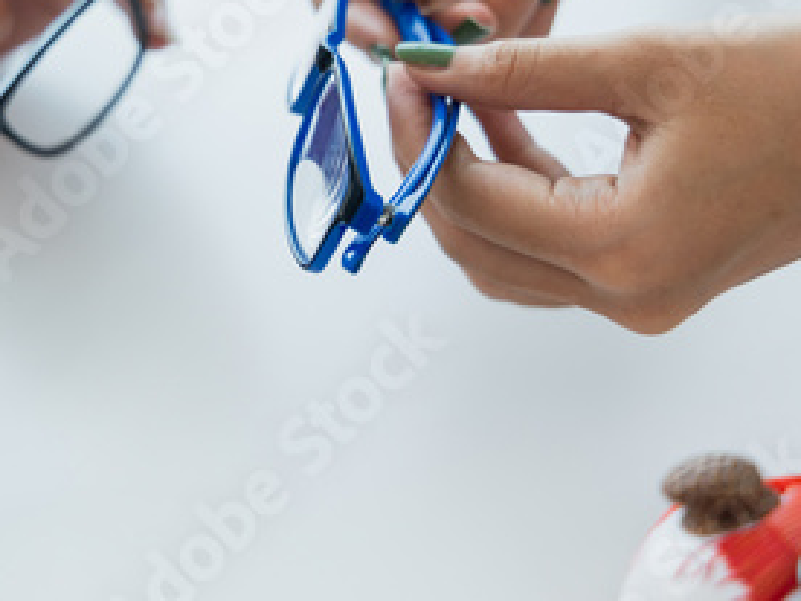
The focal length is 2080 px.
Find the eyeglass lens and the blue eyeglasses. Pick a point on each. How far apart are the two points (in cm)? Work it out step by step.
Eyeglass lens: pixel (320, 172), depth ~ 55.1 cm
Blue eyeglasses: pixel (341, 140), depth ~ 53.4 cm
Difference across the image ~ 1.0 cm
Depth difference = 55.1 - 53.4 = 1.7 cm
Straight-line distance = sqrt(difference across the image**2 + depth difference**2) = sqrt(1.0**2 + 1.7**2) = 2.0 cm
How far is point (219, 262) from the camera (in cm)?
62.3
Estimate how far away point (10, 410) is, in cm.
60.0
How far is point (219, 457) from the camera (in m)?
0.576
